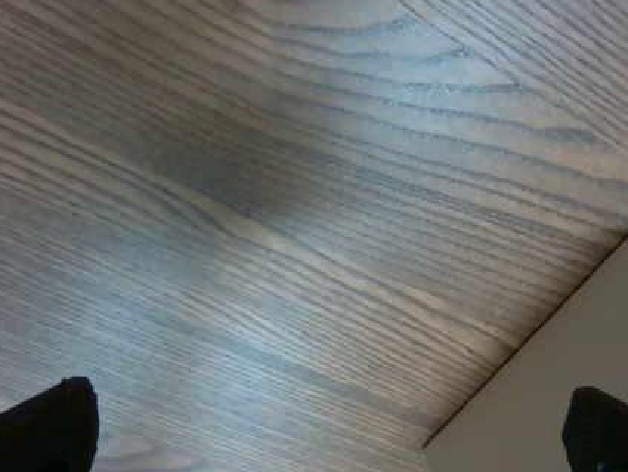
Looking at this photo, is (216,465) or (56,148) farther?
(216,465)

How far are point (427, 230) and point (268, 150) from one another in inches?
3.72

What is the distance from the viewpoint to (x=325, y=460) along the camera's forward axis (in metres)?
0.311

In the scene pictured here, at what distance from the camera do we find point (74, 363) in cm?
27.3

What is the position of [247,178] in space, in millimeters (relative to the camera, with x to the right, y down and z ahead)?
(-33, -29, 241)

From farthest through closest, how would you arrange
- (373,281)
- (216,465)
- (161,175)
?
1. (216,465)
2. (373,281)
3. (161,175)

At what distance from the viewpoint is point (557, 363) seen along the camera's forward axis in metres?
0.265

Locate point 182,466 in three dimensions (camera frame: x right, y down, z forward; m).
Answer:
(-0.083, 0.145, 0.306)

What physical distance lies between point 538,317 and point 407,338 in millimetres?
81

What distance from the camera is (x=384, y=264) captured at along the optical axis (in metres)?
0.262

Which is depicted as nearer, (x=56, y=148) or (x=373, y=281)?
(x=56, y=148)

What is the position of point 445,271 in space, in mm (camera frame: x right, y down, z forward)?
(74, 20, 266)

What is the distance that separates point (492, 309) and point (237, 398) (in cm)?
16.0

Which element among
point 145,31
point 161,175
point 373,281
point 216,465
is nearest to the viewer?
point 145,31

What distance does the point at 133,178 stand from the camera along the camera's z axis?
0.237 meters

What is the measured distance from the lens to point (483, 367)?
293mm

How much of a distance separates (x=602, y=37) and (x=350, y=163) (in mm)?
137

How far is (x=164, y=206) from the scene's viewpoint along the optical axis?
0.243 meters

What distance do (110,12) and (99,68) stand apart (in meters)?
0.025

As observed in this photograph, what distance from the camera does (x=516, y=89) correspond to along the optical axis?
0.232 m

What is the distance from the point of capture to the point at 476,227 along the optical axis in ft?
0.845

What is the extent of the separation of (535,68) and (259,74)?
5.28 inches

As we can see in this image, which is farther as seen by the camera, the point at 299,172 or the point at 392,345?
the point at 392,345
